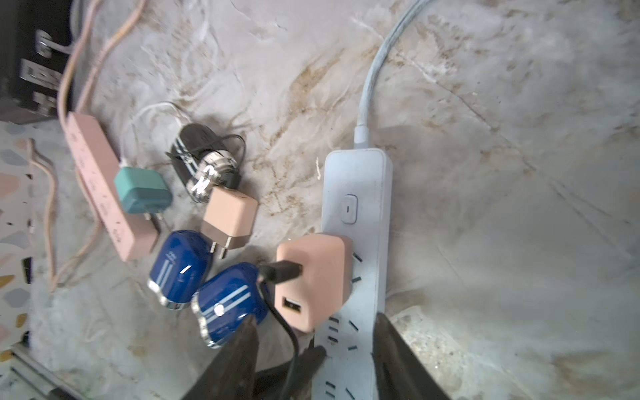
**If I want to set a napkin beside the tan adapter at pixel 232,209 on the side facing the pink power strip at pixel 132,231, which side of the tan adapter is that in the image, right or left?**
Left.

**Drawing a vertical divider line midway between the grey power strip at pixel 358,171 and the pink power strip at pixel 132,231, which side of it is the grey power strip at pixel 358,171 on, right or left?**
Right.

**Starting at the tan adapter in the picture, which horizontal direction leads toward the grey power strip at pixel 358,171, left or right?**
Right.

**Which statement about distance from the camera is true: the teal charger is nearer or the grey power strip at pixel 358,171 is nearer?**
The grey power strip is nearer.

